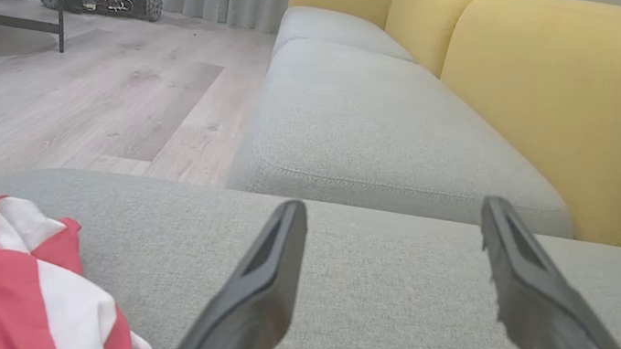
Out of point (354, 35) and point (105, 114), which is closer in? Tell me briefly.
Looks like point (105, 114).
how far away is point (182, 214) from the camera in this shot
Tell me briefly.
About 42.6 centimeters.
For this image, is the camera closer to point (87, 198) or not, when compared with point (1, 3)?
yes
Relative to the camera, is point (582, 13) farther off than point (125, 240)?
yes
What's the straight distance from point (87, 198) over to point (105, 114)? Tell me briefly.
Looks like 122.8 centimeters.
